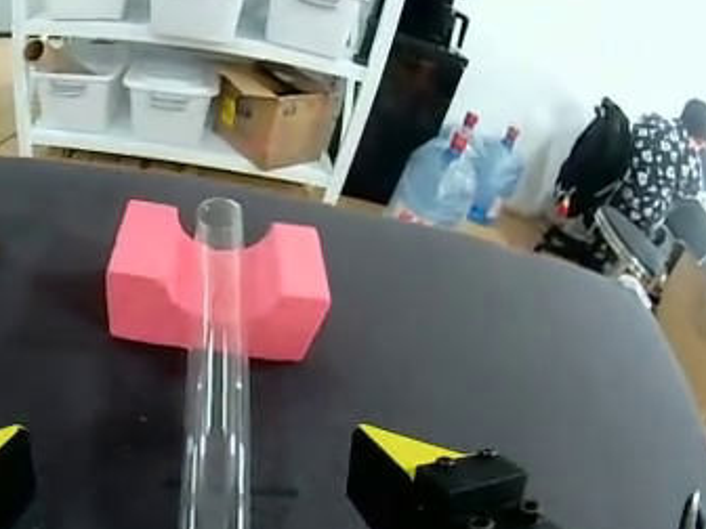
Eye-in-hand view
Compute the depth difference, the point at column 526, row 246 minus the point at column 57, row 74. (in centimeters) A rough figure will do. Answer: roughly 107 cm
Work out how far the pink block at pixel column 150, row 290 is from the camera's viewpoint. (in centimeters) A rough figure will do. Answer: roughly 14 cm
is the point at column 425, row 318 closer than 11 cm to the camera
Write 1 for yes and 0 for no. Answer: 0
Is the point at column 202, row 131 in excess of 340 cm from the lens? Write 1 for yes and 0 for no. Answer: 0
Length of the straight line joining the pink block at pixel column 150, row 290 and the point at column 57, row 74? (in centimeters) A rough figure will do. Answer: roughly 139 cm
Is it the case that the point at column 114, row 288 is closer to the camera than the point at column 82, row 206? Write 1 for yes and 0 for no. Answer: 1
